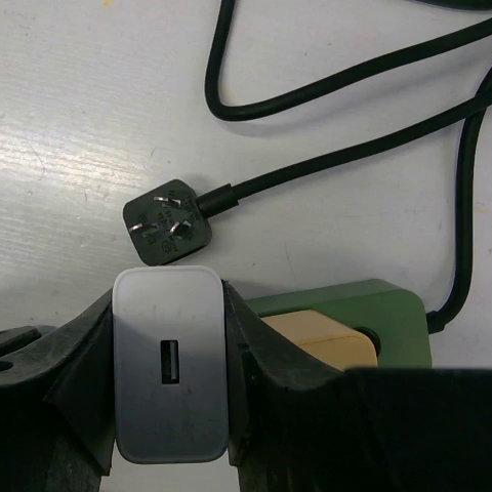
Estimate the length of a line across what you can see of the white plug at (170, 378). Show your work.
Real size ≈ 5.3 cm
Edges: (167, 266), (173, 461)
Size in pixels = √((173 - 167)² + (461 - 266)²) = 195 px
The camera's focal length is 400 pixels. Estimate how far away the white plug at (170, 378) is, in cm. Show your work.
Distance = focal length · real size / size in pixels = 400 · 5.3 / 195 = 10.9 cm
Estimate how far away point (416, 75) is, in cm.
19.6
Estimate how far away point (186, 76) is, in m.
0.199
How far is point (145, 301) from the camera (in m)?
0.118
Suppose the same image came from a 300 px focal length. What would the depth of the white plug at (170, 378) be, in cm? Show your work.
Distance = focal length · real size / size in pixels = 300 · 5.3 / 195 = 8.2 cm
